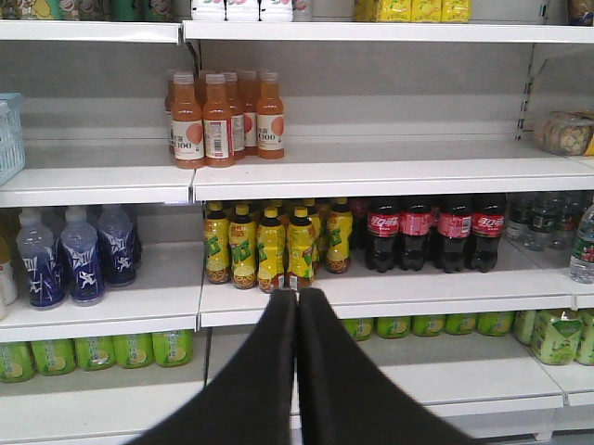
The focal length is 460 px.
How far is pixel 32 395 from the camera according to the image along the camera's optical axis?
3.655 feet

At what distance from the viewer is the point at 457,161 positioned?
3.554ft

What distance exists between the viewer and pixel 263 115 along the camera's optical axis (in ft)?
3.471

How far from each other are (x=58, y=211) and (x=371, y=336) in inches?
34.93

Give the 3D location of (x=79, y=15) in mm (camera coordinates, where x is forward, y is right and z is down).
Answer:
(896, -418, -376)

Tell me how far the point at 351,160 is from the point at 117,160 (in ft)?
1.760

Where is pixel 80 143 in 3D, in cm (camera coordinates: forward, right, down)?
(117.2, -54.5, -16.7)

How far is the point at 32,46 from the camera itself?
1084 millimetres

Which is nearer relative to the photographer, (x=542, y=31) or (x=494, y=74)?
(x=542, y=31)

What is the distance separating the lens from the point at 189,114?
0.961 meters

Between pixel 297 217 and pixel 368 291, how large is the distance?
0.832 ft

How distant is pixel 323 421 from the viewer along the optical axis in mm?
63

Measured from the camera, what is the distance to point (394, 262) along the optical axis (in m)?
1.208

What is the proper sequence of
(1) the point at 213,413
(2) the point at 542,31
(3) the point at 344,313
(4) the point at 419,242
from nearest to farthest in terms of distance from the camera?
1. (1) the point at 213,413
2. (2) the point at 542,31
3. (3) the point at 344,313
4. (4) the point at 419,242

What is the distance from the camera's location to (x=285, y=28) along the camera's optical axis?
80.4cm

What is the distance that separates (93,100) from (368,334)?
3.161ft

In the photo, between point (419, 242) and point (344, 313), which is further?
point (419, 242)

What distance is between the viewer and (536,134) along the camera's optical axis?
1.208 meters

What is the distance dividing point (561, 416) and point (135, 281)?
44.96 inches

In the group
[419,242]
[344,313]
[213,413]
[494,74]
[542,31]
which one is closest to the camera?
[213,413]

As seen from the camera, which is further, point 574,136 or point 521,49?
point 521,49

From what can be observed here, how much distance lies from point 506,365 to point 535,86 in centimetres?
76.1

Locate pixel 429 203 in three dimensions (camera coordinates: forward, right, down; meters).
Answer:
(1.143, 0.332, -0.013)
